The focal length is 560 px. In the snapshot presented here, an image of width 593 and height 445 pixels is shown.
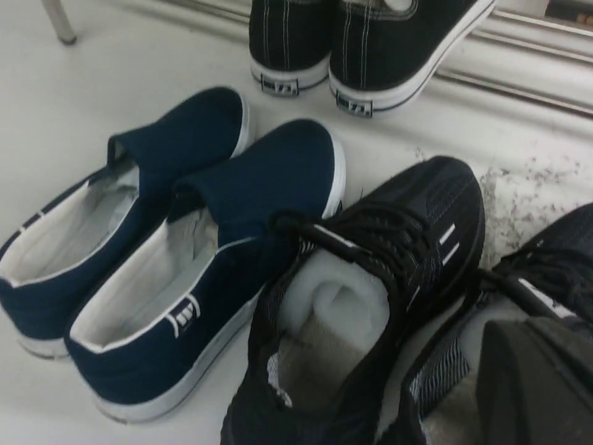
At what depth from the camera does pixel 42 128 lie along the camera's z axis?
1.797 feet

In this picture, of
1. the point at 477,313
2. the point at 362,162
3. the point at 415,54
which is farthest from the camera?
the point at 362,162

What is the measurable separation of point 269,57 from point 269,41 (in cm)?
1.2

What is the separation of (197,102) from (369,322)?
0.251 metres

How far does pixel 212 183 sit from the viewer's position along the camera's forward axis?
36.9 cm

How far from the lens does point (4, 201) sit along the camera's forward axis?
0.490 meters

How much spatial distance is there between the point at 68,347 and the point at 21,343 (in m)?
0.093

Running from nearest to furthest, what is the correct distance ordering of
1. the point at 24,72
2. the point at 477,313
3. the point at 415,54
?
the point at 477,313, the point at 415,54, the point at 24,72

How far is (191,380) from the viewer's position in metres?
0.363

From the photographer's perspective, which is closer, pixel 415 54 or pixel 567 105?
pixel 415 54

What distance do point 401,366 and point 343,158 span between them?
7.17 inches

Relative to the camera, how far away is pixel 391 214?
0.354 metres

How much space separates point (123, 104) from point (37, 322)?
26.8cm

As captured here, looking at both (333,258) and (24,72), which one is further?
(24,72)

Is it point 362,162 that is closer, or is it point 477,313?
point 477,313

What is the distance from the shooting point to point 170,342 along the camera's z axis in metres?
0.338

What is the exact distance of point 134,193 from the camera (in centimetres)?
40.7

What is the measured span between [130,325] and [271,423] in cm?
14.5

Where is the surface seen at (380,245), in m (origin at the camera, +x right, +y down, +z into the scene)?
(0.048, 0.013, 0.322)

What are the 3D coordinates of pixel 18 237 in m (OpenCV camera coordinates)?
(-0.191, 0.010, 0.385)

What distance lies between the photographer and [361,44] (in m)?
0.387

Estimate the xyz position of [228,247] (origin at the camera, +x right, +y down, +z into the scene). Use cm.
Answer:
(-4.5, 1.7, 37.0)

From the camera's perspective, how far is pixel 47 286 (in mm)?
357
